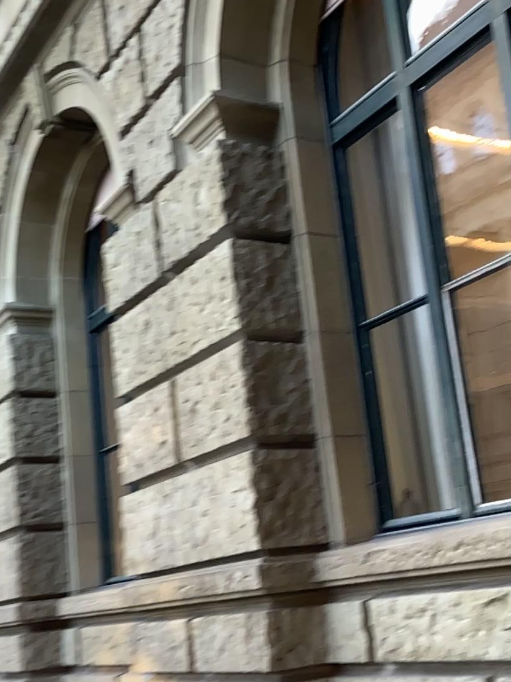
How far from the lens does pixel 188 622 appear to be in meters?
4.67

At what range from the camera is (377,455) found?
4.60m

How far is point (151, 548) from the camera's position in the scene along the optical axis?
4.96 meters

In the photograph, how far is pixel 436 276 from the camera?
14.0ft

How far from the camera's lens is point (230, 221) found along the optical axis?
469 cm

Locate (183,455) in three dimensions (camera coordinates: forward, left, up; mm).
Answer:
(4777, 349, -561)

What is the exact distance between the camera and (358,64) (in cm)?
500

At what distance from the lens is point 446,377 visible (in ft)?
13.7

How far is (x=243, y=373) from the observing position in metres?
4.47

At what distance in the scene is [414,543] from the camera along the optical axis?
3.74m

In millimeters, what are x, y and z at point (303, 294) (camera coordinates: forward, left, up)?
(4728, -232, 223)

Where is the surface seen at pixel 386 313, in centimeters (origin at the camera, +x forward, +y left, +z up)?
(463, -62, 13)
